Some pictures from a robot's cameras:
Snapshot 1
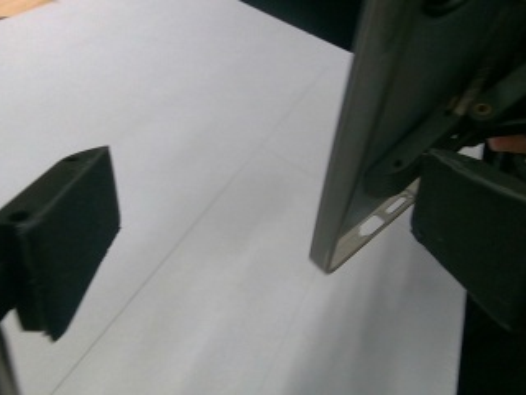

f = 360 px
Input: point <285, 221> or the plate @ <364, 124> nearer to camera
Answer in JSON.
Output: {"result": "plate @ <364, 124>"}
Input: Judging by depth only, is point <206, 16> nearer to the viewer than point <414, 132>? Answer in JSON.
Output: {"result": false}
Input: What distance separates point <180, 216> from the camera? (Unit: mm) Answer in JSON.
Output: {"result_mm": 257}
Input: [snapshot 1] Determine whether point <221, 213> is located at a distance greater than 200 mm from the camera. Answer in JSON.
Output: {"result": true}
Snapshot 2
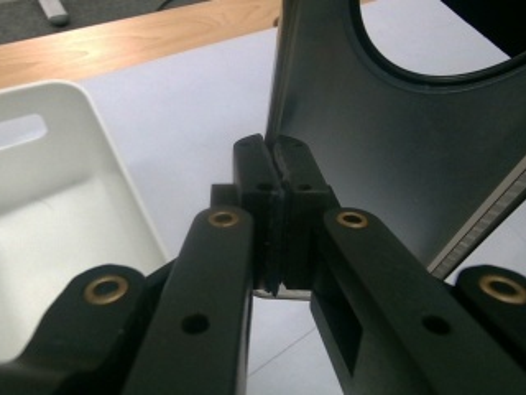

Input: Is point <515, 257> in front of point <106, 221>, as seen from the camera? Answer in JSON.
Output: {"result": false}
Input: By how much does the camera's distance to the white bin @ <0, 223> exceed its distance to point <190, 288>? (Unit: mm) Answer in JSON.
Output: {"result_mm": 183}
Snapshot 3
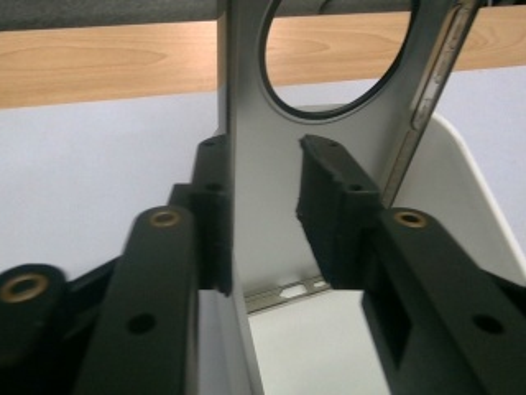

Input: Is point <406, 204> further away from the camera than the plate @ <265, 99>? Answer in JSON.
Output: {"result": true}
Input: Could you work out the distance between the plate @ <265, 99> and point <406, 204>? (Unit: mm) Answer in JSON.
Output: {"result_mm": 93}
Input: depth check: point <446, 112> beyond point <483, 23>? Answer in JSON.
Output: {"result": false}
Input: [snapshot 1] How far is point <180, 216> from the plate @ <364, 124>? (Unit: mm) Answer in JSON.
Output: {"result_mm": 176}
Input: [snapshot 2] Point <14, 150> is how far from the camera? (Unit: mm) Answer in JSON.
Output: {"result_mm": 221}
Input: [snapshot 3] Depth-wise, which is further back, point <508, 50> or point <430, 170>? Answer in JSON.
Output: {"result": "point <508, 50>"}
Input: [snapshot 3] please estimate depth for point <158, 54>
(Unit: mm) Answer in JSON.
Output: {"result_mm": 285}
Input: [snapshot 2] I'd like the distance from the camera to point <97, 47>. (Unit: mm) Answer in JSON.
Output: {"result_mm": 380}
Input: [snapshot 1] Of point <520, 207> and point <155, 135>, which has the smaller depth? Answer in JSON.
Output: {"result": "point <520, 207>"}
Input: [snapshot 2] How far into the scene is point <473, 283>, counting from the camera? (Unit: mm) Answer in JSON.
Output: {"result_mm": 64}
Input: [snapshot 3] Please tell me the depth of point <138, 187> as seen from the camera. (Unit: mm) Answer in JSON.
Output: {"result_mm": 206}
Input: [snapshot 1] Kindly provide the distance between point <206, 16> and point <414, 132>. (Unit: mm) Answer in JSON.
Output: {"result_mm": 399}
